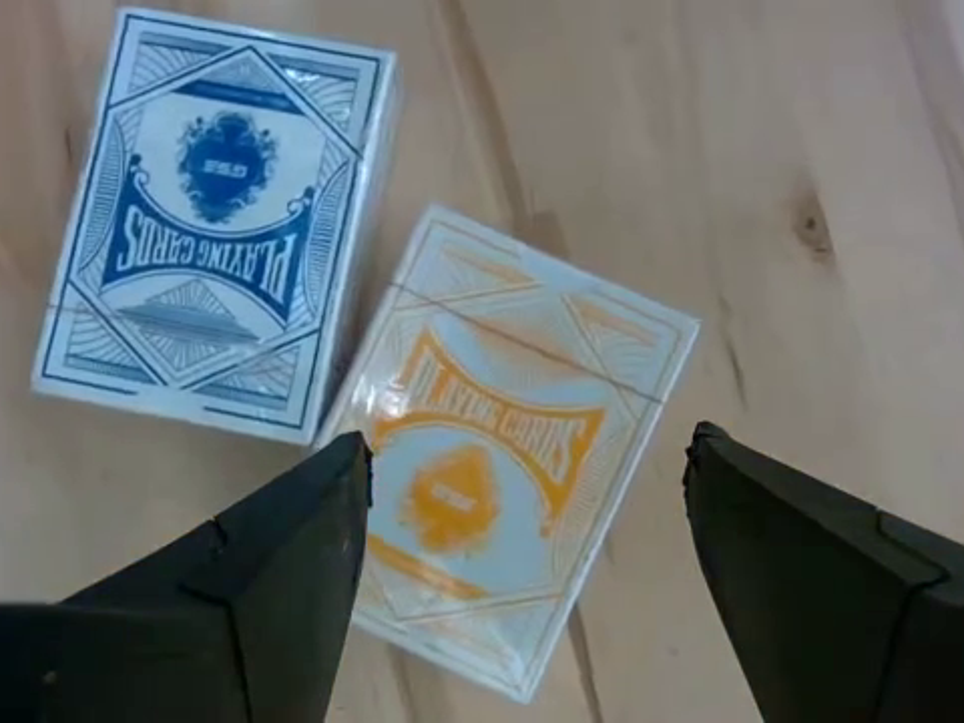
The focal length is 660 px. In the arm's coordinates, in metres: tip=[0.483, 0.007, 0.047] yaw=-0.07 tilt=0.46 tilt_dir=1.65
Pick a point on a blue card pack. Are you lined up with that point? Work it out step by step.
Blue card pack: pixel (215, 217)
Going straight down, the gripper lands at: (536, 455)
Error right in the picture ≈ -0.071 m
Error up in the picture ≈ 0.052 m
Picture right, in the arm's axes = (cos(yaw), sin(yaw)) = (cos(-0.07), sin(-0.07)) = (0.998, -0.070)
Picture up, in the arm's axes = (-sin(yaw), cos(yaw)) = (0.070, 0.998)
Move = error right × picture right + error up × picture up = -0.071 × (0.998, -0.070) + 0.052 × (0.070, 0.998) = (-0.067, 0.057) m
Goal = tip + move = (0.483, 0.007) + (-0.067, 0.057) = (0.416, 0.064) m
Length of the move = √((-0.067)² + 0.057²) = 0.088 m
Lined up (within 0.02 m)? 0.088 ≥ 0.02, so no
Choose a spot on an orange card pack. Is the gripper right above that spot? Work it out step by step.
Orange card pack: pixel (489, 442)
Going straight down, the gripper lands at: (536, 455)
Error right in the picture ≈ -0.010 m
Error up in the picture ≈ 0.002 m
Picture right, in the arm's axes = (cos(yaw), sin(yaw)) = (cos(-0.07), sin(-0.07)) = (0.998, -0.070)
Picture up, in the arm's axes = (-sin(yaw), cos(yaw)) = (0.070, 0.998)
Move = error right × picture right + error up × picture up = -0.010 × (0.998, -0.070) + 0.002 × (0.070, 0.998) = (-0.010, 0.003) m
Goal = tip + move = (0.483, 0.007) + (-0.010, 0.003) = (0.473, 0.010) m
Length of the move = √((-0.010)² + 0.003²) = 0.010 m
Lined up (within 0.02 m)? 0.010 < 0.02, so yes
